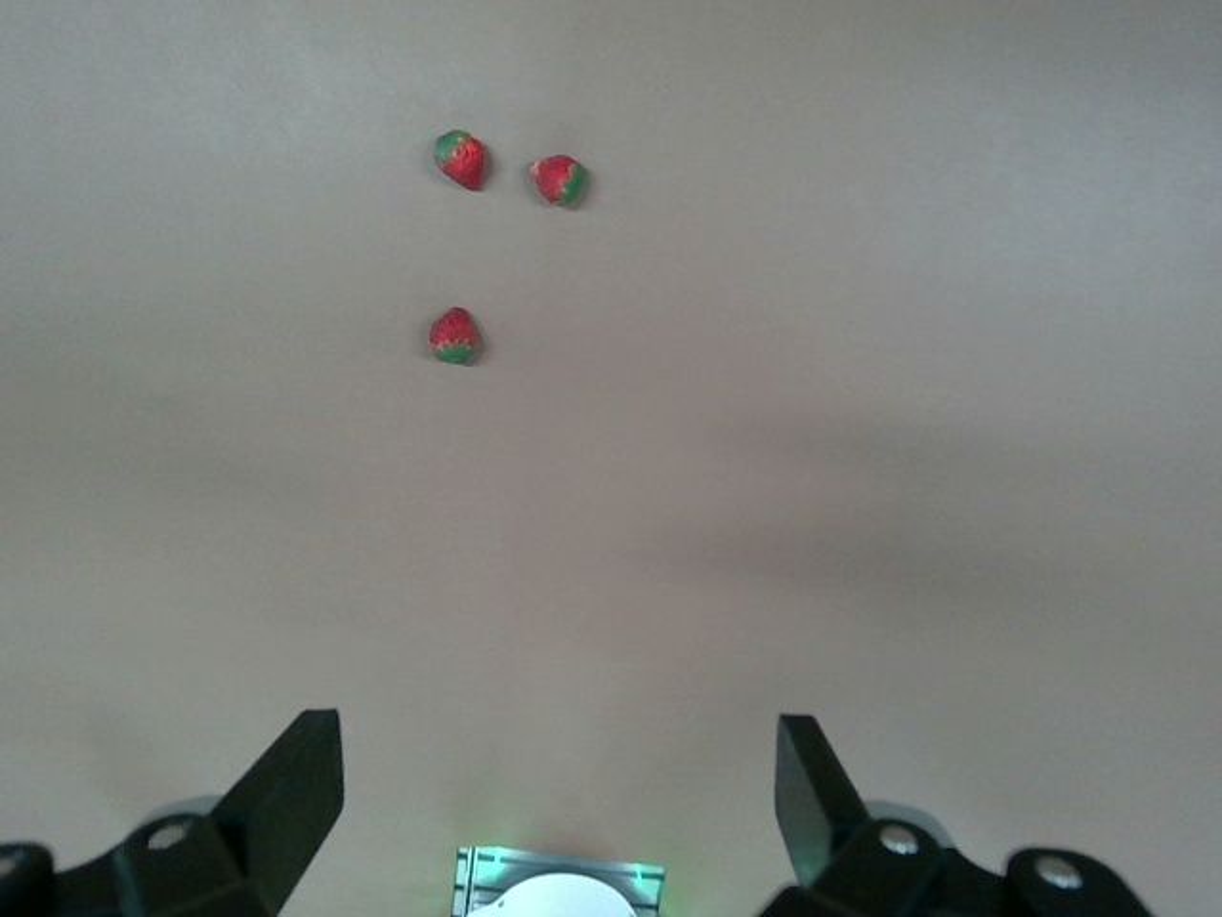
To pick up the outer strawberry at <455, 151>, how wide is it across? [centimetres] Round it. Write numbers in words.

Three centimetres

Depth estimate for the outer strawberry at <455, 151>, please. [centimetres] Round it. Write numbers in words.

Forty-eight centimetres

